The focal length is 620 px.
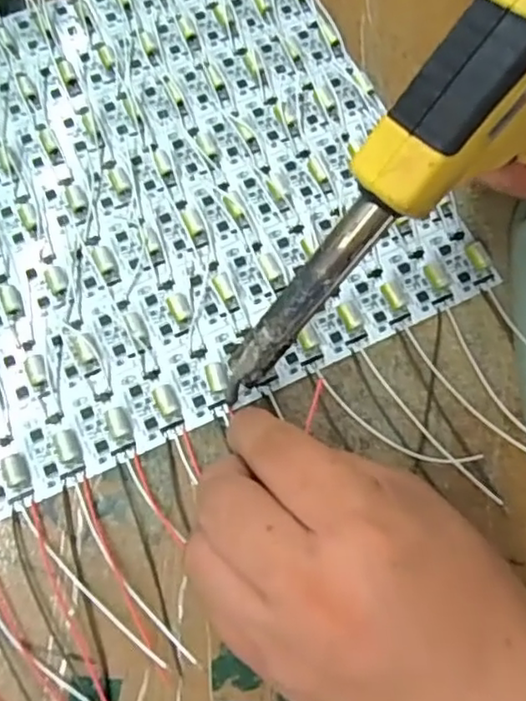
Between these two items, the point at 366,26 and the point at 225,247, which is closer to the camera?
the point at 225,247

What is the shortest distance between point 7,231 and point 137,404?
10.4 centimetres

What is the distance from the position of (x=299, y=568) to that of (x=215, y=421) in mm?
91

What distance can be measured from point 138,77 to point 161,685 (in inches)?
10.87

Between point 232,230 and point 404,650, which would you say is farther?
point 232,230

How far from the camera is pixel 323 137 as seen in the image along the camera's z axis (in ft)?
1.007

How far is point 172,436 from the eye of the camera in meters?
0.265

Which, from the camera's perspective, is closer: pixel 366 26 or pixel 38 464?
pixel 38 464

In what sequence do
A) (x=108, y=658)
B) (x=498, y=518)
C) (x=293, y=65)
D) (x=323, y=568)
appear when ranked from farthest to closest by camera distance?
1. (x=293, y=65)
2. (x=498, y=518)
3. (x=108, y=658)
4. (x=323, y=568)

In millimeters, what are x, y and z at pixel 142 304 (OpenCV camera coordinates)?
(-56, -22, 277)

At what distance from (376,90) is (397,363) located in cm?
14.5

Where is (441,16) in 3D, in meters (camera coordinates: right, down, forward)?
(0.098, -0.186, 0.336)

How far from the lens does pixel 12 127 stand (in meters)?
0.292

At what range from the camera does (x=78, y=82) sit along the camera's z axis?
0.299 m

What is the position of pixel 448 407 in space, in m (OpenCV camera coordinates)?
(0.079, 0.023, 0.281)

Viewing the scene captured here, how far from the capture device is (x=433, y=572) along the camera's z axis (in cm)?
18.7

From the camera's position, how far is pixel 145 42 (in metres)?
0.301

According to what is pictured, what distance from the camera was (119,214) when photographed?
286 millimetres

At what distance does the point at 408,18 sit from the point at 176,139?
15.0 centimetres

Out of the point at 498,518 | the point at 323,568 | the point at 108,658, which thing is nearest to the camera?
the point at 323,568

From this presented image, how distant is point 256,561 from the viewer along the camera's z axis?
197 mm

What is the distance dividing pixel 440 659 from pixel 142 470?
12.8 cm

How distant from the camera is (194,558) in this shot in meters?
0.212
